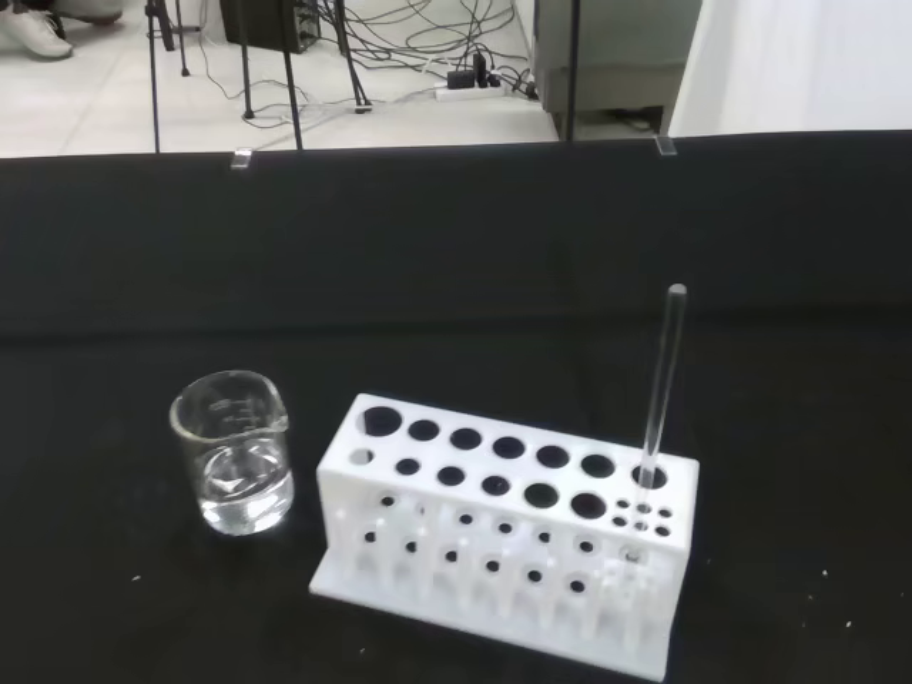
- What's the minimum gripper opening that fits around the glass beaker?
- roughly 64 millimeters
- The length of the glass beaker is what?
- roughly 112 millimeters
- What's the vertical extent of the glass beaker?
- roughly 92 millimeters
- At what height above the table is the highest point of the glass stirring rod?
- roughly 246 millimeters
